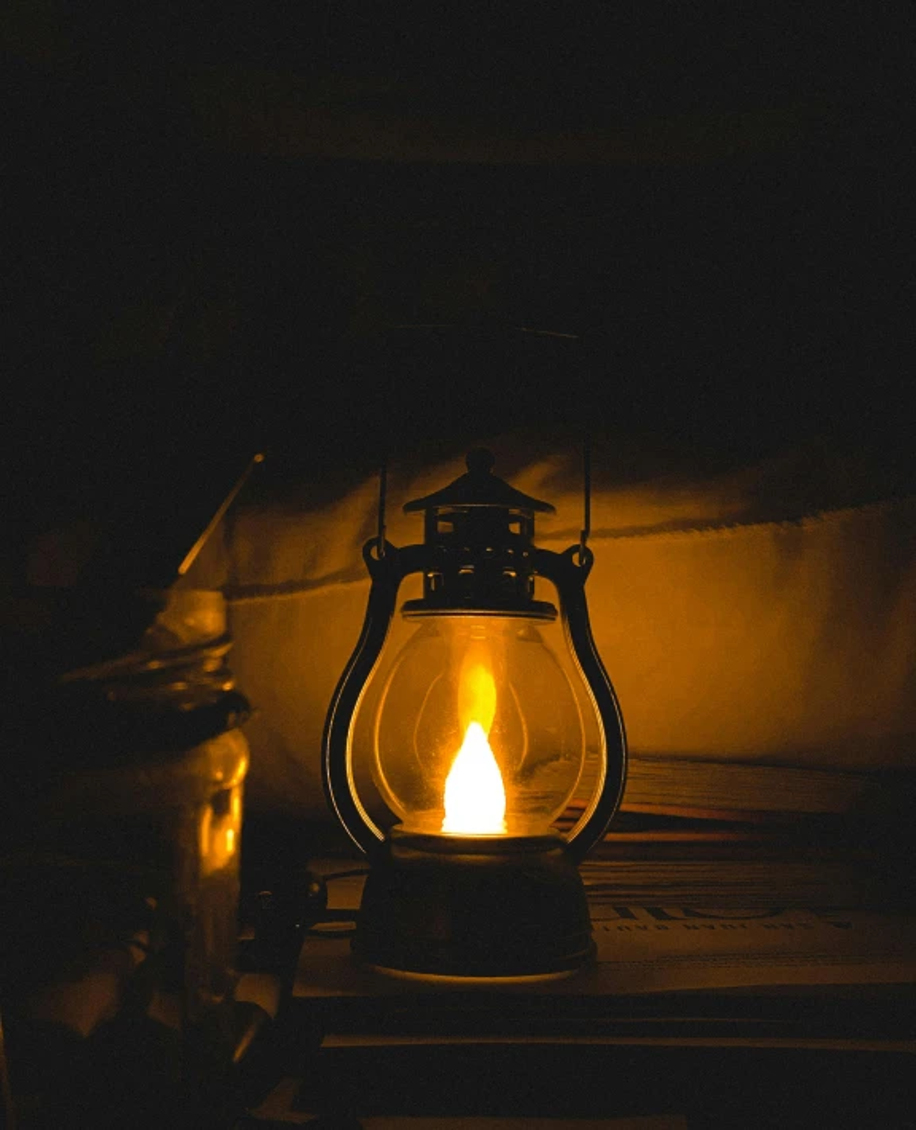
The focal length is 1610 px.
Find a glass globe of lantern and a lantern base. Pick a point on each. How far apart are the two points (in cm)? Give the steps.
Glass globe of lantern: pixel (477, 729), depth ≈ 39.5 cm
Lantern base: pixel (474, 907), depth ≈ 36.7 cm
Offset in the image plane ≈ 3.8 cm
Depth offset = 39.5 - 36.7 = 2.8 cm
Distance = √(offset in the image plane² + depth offset²) = √(3.8² + 2.8²) = 4.7 cm
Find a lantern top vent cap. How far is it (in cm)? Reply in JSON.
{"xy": [479, 490], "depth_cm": 38.5}
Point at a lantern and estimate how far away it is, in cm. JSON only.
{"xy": [476, 742], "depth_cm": 39.4}
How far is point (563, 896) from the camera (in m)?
0.374
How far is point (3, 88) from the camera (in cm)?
50.1
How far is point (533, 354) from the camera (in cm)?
52.2
